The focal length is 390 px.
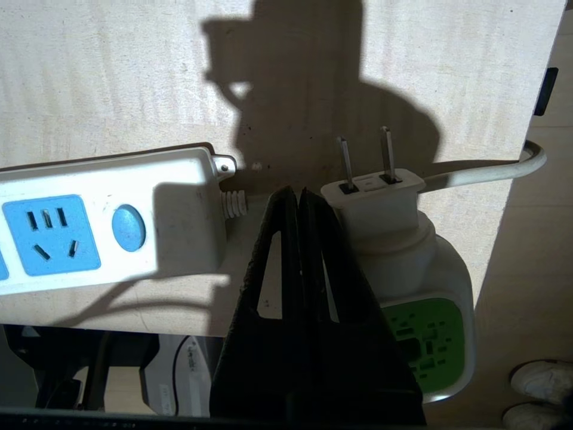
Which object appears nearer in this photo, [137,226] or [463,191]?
[137,226]

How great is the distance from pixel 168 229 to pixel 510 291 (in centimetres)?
117.8

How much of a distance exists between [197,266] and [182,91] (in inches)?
3.14

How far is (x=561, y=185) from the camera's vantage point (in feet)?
3.284

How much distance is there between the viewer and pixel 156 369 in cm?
83.8

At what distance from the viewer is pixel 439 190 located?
0.194 metres

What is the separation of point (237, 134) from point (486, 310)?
1159mm

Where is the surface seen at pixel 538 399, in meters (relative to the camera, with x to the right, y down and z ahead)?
(0.782, 0.576, 1.228)

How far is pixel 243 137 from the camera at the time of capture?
0.180 meters

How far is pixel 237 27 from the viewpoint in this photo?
0.164 meters

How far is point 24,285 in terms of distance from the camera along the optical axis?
0.170 meters

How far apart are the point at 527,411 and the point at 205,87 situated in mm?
1488

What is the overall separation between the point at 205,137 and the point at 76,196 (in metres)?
0.062

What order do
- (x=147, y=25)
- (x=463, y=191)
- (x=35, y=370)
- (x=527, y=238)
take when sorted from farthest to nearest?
(x=527, y=238) > (x=35, y=370) > (x=463, y=191) > (x=147, y=25)

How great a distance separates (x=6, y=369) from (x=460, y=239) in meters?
0.999

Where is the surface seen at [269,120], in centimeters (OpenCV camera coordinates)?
(-0.9, -4.4, 17.9)

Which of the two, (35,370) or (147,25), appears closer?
(147,25)

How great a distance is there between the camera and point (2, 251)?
0.163 metres

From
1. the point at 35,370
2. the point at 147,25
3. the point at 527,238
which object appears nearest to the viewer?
the point at 147,25

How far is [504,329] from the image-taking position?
1148 mm

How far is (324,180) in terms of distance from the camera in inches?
7.43

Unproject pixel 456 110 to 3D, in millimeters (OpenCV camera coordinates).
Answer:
(79, -49, 182)

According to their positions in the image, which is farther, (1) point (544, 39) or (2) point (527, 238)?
(2) point (527, 238)
